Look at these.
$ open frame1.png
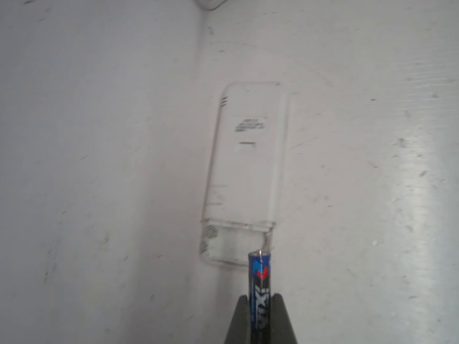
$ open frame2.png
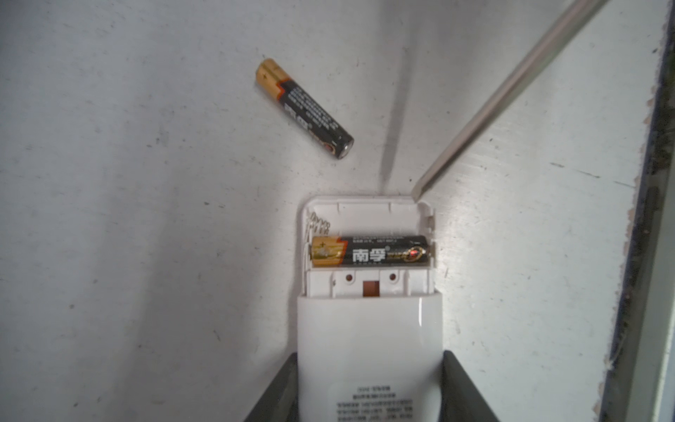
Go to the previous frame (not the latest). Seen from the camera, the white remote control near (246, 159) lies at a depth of 175mm.
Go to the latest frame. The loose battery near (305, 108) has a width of 11mm.
